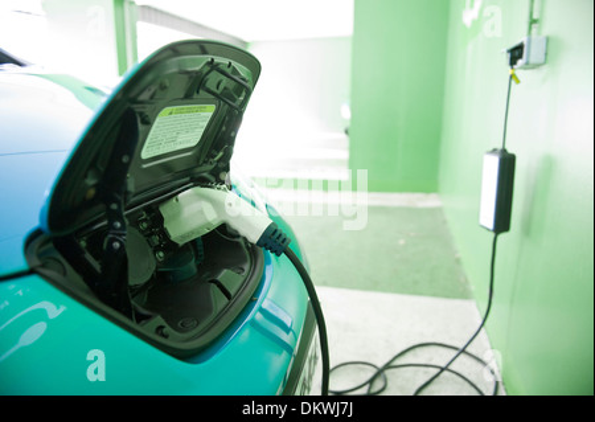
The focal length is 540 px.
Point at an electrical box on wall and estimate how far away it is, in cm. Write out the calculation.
Location: (497, 191)
Edges: (495, 232), (500, 150)
Size in pixels = sqrt((500 - 495)**2 + (232 - 150)**2) = 82 px
Physical size ~ 25.0 cm
Depth = focal length * physical size / size in pixels = 540 * 25.0 / 82 = 164.6 cm
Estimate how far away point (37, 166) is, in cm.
102.0
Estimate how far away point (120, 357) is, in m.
0.86
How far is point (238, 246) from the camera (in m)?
1.27
